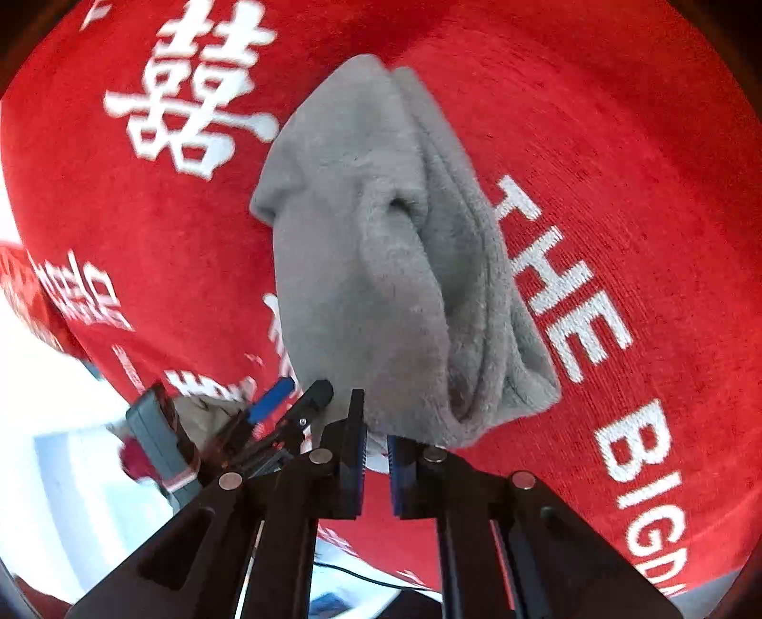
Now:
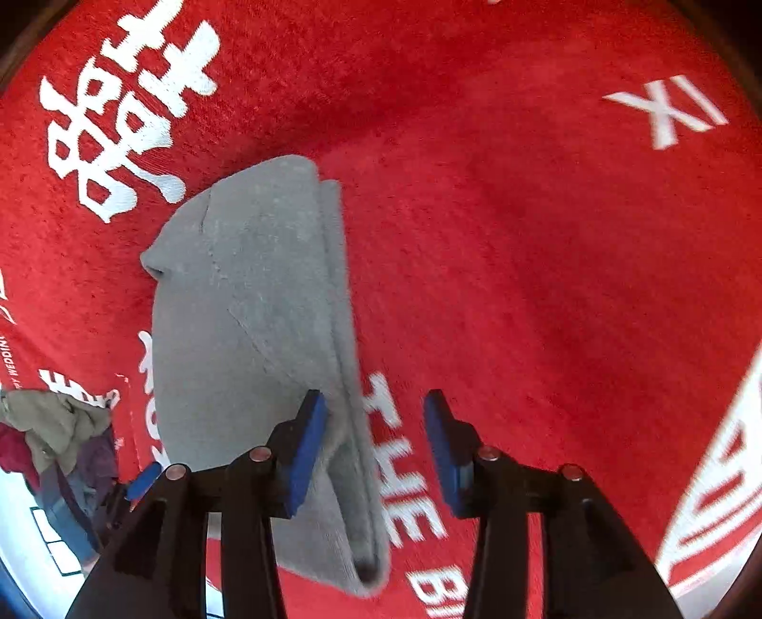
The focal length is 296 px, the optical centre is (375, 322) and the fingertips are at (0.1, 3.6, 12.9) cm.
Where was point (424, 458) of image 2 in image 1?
[581, 241]
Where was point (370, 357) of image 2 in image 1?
[490, 166]
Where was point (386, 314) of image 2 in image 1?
[492, 127]
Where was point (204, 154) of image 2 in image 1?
[284, 87]
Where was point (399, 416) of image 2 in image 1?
[538, 206]
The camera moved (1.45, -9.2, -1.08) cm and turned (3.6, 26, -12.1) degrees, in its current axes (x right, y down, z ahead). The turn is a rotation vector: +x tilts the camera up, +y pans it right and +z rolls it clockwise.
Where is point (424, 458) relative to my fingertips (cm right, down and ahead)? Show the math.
Same point in image 1: (581, 241)
Lens distortion: too large to triangulate
Estimated depth ≈ 15.4 cm
Right of the camera ≈ 2.8 cm
Down from the camera ≈ 7.7 cm
Offset = (right, down, depth) - fingertips = (2.8, 7.7, 15.4) - (0.1, 3.6, 12.9) = (2.7, 4.1, 2.5) cm
Between the fingers? no
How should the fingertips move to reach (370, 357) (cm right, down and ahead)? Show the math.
Same point in image 1: (490, 166)
Lens distortion: too large to triangulate
Estimated depth ≈ 17.9 cm
Right of the camera = (x - centre x) × depth / focal length = (370 - 375) × 17.9 / 296 = -0.3 cm
Down from the camera = (y - centre y) × depth / focal length = (357 - 322) × 17.9 / 296 = 2.1 cm
Offset = (right, down, depth) - fingertips = (-0.3, 2.1, 17.9) - (0.1, 3.6, 12.9) = (-0.4, -1.5, 5.0) cm
Between the fingers? no
